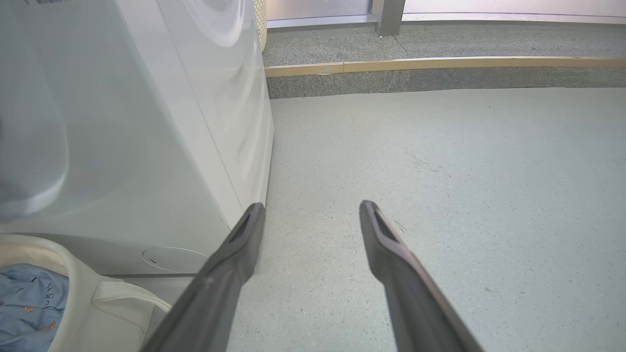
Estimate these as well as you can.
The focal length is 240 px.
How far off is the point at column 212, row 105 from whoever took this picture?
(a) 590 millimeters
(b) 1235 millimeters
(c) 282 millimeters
(c)
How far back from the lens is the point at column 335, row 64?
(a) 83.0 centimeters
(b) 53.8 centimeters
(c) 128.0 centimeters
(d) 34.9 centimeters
(a)
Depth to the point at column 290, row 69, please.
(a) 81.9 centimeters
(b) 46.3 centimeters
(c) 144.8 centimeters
(a)
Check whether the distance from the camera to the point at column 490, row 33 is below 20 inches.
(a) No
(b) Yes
(a)
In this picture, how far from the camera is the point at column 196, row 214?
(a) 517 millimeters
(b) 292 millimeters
(b)
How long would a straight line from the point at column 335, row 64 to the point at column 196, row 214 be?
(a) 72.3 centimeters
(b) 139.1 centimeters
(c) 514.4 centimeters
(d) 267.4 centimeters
(a)
